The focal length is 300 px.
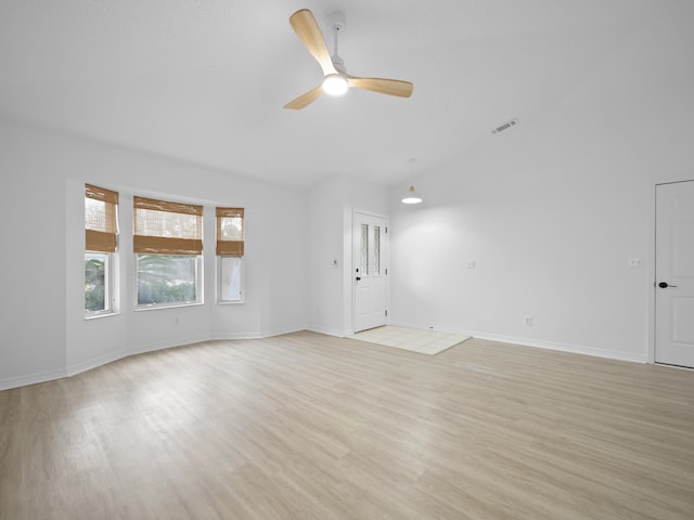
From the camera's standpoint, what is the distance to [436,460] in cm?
197

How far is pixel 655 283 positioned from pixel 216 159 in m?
6.15

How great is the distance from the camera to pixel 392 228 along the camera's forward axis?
636cm

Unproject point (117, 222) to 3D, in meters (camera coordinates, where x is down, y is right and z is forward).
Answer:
(-0.52, -3.19, 4.20)

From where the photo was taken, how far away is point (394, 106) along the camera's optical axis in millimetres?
3789

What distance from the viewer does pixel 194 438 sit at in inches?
88.2

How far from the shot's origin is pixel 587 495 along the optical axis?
1.66 metres

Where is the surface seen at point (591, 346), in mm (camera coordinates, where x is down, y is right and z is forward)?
(1202, 3409, 4211)

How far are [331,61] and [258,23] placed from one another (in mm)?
768

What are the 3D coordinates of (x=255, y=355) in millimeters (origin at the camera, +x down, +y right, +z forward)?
(1350, -1289, 4250)

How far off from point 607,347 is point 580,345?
0.29 m

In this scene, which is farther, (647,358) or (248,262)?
(248,262)

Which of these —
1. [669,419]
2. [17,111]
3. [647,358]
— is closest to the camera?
[669,419]

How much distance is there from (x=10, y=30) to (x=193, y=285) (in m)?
3.57

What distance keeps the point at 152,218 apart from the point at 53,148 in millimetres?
1370

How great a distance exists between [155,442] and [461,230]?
5.08 meters

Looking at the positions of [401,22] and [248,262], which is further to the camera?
[248,262]

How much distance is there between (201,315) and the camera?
506cm

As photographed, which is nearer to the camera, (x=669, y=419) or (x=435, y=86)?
(x=669, y=419)

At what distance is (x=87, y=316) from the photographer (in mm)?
3816

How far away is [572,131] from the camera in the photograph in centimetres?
436

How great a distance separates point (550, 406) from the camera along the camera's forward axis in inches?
106

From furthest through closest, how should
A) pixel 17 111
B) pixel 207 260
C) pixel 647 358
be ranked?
pixel 207 260
pixel 647 358
pixel 17 111
